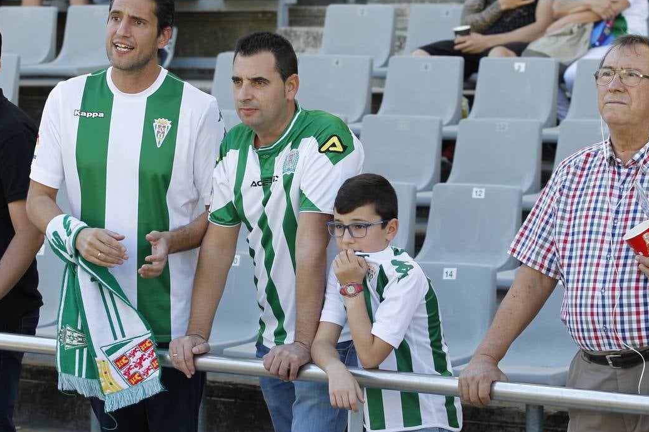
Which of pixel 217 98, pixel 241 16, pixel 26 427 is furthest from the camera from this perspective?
pixel 241 16

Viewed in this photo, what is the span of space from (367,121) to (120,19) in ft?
18.4

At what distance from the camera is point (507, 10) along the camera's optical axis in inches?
529

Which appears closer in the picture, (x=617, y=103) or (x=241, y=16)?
(x=617, y=103)

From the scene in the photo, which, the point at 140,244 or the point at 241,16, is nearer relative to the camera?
the point at 140,244

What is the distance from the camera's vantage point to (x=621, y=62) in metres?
5.38

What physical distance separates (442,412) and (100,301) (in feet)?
3.29

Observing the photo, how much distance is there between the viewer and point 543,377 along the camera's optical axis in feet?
27.2

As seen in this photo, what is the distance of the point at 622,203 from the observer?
17.6 feet

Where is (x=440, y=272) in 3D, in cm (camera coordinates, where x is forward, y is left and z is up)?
(894, -45, -22)

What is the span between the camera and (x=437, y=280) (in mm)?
8983

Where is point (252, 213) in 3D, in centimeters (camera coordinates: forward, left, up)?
(607, 19, 1)

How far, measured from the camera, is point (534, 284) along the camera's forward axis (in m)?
5.68

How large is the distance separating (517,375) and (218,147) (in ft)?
7.73

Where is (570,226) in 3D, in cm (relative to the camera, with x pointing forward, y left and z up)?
(549, -58, -2)

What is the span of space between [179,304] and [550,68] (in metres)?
6.31

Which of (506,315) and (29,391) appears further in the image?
(29,391)

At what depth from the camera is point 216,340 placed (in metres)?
9.64

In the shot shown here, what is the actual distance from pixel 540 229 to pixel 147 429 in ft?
5.01

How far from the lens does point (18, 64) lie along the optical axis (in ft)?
45.8

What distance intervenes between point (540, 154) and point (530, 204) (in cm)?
47

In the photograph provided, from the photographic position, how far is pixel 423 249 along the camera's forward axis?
10335 mm

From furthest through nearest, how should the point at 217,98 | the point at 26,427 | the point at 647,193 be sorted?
the point at 217,98, the point at 26,427, the point at 647,193
